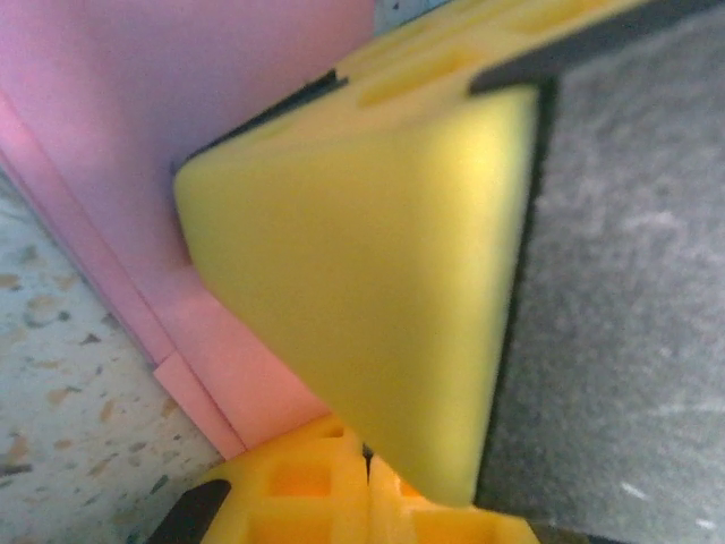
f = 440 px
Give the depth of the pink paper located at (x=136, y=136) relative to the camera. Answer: It's 0.046 m away.
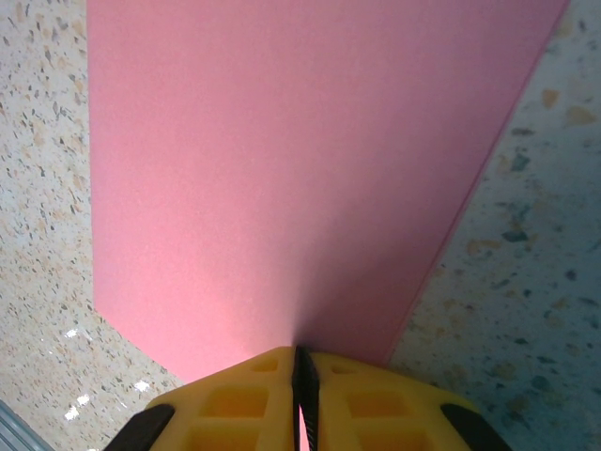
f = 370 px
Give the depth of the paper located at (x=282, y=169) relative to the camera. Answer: It's 0.078 m away.
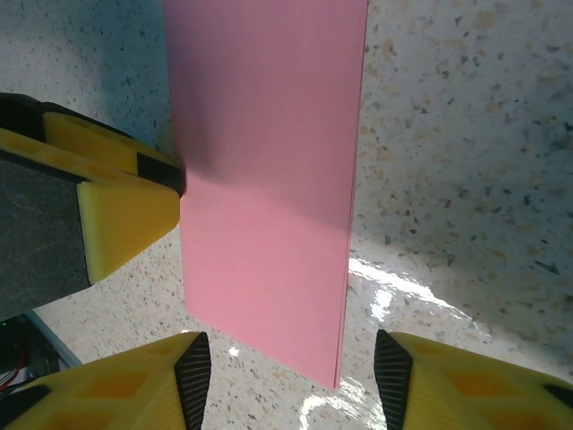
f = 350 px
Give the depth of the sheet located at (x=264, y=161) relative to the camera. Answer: It's 0.137 m away.
